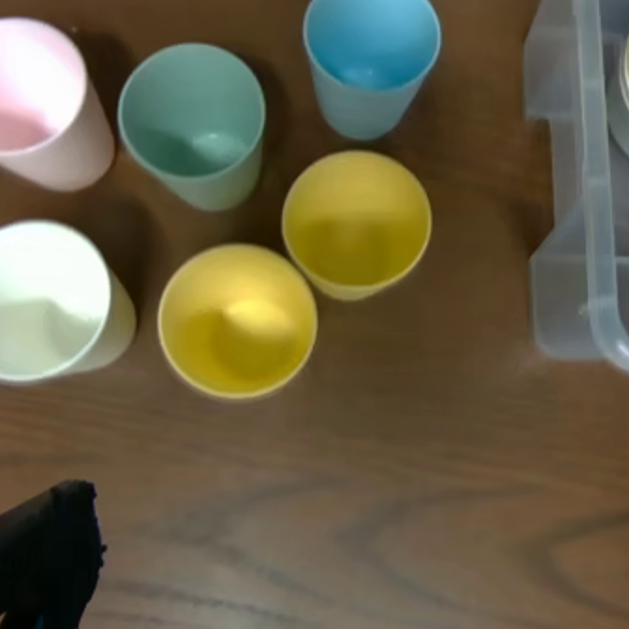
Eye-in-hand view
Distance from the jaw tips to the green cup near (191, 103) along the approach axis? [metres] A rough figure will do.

Approximately 0.31 metres.

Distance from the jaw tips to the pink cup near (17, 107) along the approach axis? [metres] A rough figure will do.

Approximately 0.30 metres.

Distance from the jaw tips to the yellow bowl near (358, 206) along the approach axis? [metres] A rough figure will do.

Approximately 0.29 metres.

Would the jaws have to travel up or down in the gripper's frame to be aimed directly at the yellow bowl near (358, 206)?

It's down.

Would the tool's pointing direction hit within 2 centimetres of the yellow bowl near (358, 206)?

no

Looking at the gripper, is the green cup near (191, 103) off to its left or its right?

Left, no doubt.

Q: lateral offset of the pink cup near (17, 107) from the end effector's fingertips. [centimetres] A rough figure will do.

Estimate: 21 centimetres left.

